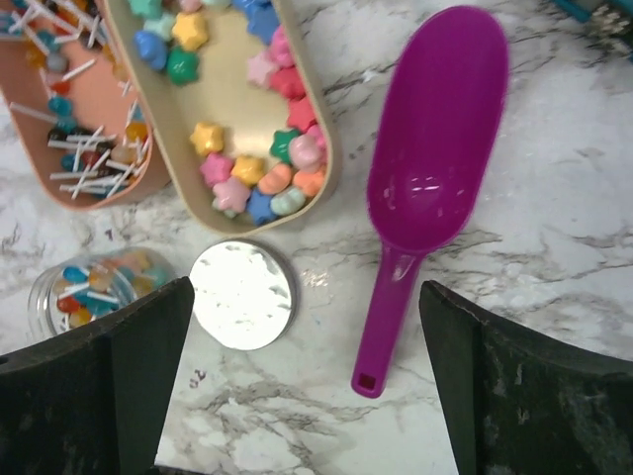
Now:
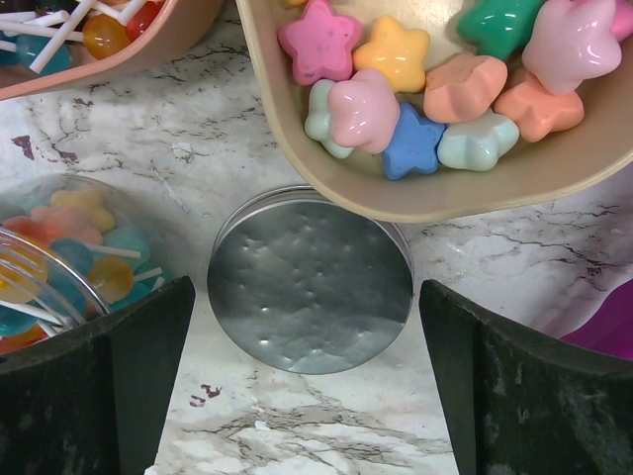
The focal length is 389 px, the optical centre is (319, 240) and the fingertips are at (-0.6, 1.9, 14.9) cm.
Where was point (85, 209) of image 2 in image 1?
[135, 258]
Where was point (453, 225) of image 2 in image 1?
[307, 248]
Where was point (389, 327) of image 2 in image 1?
[281, 312]
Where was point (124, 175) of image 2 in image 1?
[150, 242]
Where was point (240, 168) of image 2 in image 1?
[200, 232]
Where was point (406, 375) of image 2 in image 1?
[310, 353]
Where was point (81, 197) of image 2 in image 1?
[133, 254]
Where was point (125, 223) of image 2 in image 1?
[155, 265]
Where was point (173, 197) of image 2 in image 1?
[172, 251]
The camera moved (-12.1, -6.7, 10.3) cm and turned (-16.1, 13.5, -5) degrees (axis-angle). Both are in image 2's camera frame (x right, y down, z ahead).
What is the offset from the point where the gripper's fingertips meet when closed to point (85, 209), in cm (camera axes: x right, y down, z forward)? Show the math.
Same point in image 1: (135, 258)
Lens distortion: small
Corrected for the turn = (135, 258) rotated by (16.1, -13.5, 5) degrees = (0, 116)
Shift in y = 116 − 209 = -93 px
Pixels from centre = 116 − 240 = -124 px
Depth = (focal length × move down − pixels from centre × move ahead) / shift = (389 × (-6.7) − (-124) × 10.3) / (-93) = (-2606.3 − (-1277.2)) / (-93) = -1329.1 / (-93) = 14.3 cm
Right of the camera = (x − centre x) × depth / focal length = (85 − 319) × 14.3 / 389 = -8.6 cm
Down from the camera = (y − centre y) × depth / focal length = (209 − 240) × 14.3 / 389 = -1.1 cm
Offset = (right, down, depth) − fingertips = (-8.6, -1.1, 14.3) − (-0.6, 1.9, 14.9) = (-8.0, -3.0, -0.6) cm
Between the fingers? no
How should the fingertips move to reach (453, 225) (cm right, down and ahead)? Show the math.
Same point in image 1: (307, 248)
Lens distortion: small
Corrected for the turn = (307, 248) rotated by (16.1, -13.5, 5) degrees = (214, 129)
Shift in x = 214 − 453 = -239 px
Pixels from centre = 214 − 319 = -105 px
Depth = (focal length × move right − pixels from centre × move ahead) / shift = (389 × (-12.1) − (-105) × 10.3) / (-239) = (-4706.9 − (-1081.5)) / (-239) = -3625.4 / (-239) = 15.2 cm
Right of the camera = (x − centre x) × depth / focal length = (453 − 319) × 15.2 / 389 = 5.2 cm
Down from the camera = (y − centre y) × depth / focal length = (225 − 240) × 15.2 / 389 = -0.6 cm
Offset = (right, down, depth) − fingertips = (5.2, -0.6, 15.2) − (-0.6, 1.9, 14.9) = (5.8, -2.5, 0.3) cm
Between the fingers? no
